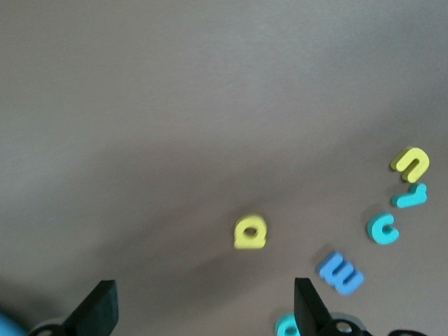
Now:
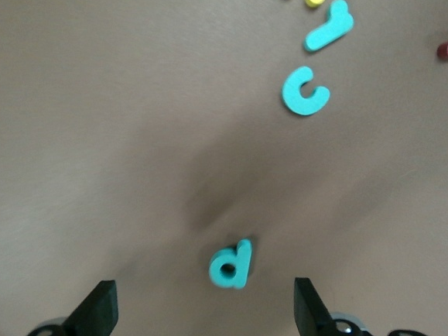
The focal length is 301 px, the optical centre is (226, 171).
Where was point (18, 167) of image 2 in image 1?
[172, 217]
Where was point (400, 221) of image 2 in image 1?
[408, 325]
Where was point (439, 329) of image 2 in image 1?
out of view
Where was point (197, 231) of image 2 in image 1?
[278, 297]
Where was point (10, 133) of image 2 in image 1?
[178, 193]
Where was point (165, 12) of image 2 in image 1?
[320, 153]
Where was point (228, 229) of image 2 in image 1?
hidden
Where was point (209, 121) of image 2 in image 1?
[317, 227]
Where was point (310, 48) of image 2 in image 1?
[397, 205]
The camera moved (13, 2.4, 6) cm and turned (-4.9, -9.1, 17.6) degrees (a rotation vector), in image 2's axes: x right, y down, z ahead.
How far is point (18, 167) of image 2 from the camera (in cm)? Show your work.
In image 1: (172, 217)
Lens distortion: small
With the camera's turn undone = (172, 217) rotated by (4.9, 9.1, -17.6) degrees = (232, 197)
Parallax in x = 232 - 18 = 214 px
Pixels from centre = 232 - 226 = 6 px
Depth = (focal length · move right - pixels from centre · move ahead) / parallax = (301 · 13 - 6 · 6) / 214 = (3913 - 36) / 214 = 3877 / 214 = 18.1 cm
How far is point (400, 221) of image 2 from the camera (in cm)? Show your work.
In image 1: (408, 325)
Lens distortion: small
With the camera's turn undone = (408, 325) rotated by (4.9, 9.1, -17.6) degrees = (513, 237)
Parallax in x = 513 - 400 = 113 px
Pixels from centre = 513 - 226 = 287 px
Depth = (focal length · move right - pixels from centre · move ahead) / parallax = (301 · 13 - 287 · 6) / 113 = (3913 - 1722) / 113 = 2191 / 113 = 19.4 cm
